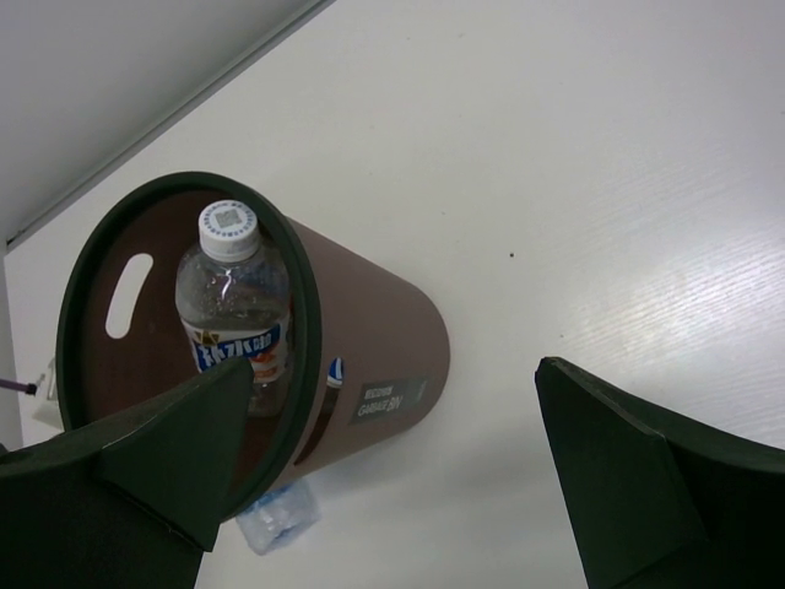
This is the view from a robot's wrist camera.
1. Looking at the picture, what's the actual width of the white cap at <229, 238>?
a) 0.016 m
b) 0.029 m
b
2. distance from camera to the white cap at <229, 238>?
a) 0.247 m
b) 0.949 m
c) 0.484 m
d) 0.126 m
a
3. Does the bottle at <233, 279> or the small label at <383, 399> sit farther from the camera?
a) the small label
b) the bottle
a
4. Find the real distance, not the image one, between the bottle at <233, 279> and the bin at <361, 315>.
a) 0.111 m
b) 0.165 m
c) 0.074 m
c
